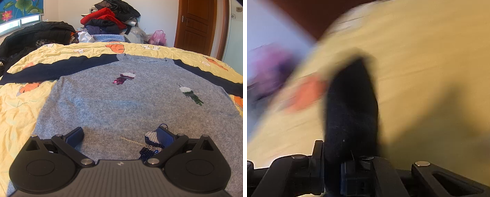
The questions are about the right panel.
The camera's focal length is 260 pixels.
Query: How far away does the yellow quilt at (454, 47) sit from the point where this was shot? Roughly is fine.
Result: Maybe 23 cm.
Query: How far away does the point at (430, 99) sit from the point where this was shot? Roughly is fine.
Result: Maybe 21 cm.
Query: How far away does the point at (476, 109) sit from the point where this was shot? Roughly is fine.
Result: Maybe 17 cm.
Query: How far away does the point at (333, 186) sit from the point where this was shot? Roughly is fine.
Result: Maybe 11 cm.
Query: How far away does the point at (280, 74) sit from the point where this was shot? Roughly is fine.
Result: Maybe 184 cm.
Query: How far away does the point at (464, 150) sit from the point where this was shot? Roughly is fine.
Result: Maybe 16 cm.
